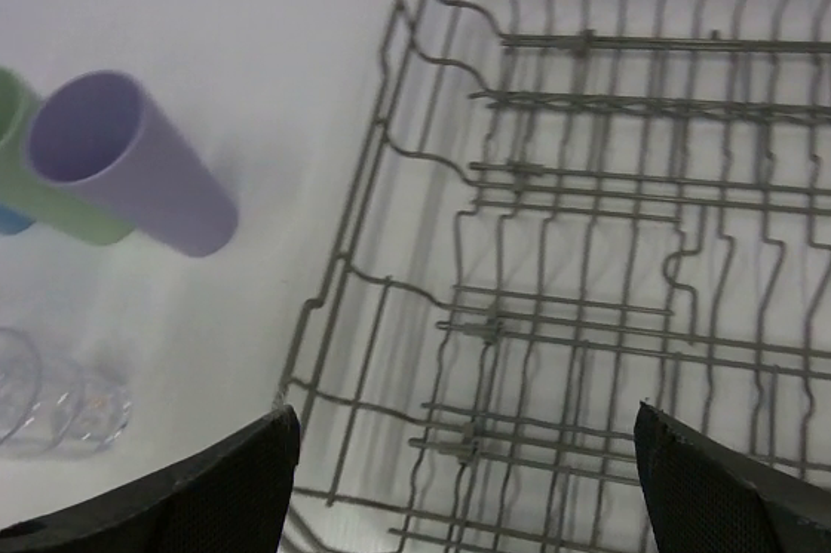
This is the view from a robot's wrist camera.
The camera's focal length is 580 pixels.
**Question:** From the camera's view, which way should the gripper move to reach the green cup located at (23,193): left or right?
**Answer:** left

**Question:** From the camera's view, which side of the green cup located at (23,193), right or left, is farther from the gripper?
**Answer:** left

